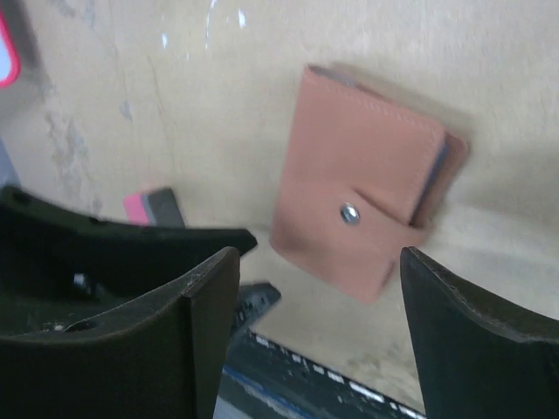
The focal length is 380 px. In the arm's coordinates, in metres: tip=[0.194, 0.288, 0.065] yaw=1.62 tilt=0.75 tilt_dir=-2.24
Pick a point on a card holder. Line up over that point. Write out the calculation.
Card holder: at (374, 156)
Going straight down, the gripper lands at: (363, 223)
Gap right in the picture: about 0.003 m
Gap up in the picture: about 0.031 m
Picture right, in the arm's axes = (cos(yaw), sin(yaw)) = (cos(1.62), sin(1.62)) = (-0.049, 0.999)
Picture up, in the arm's axes = (-sin(yaw), cos(yaw)) = (-0.999, -0.049)
Move = gap right * picture right + gap up * picture up = 0.003 * (-0.049, 0.999) + 0.031 * (-0.999, -0.049) = (-0.031, 0.001) m
Goal = tip + move = (0.194, 0.288) + (-0.031, 0.001) = (0.163, 0.289) m
Length of the move = sqrt((-0.031)^2 + 0.001^2) = 0.031 m
Lined up already (within 0.02 m)? 0.031 >= 0.02, so no
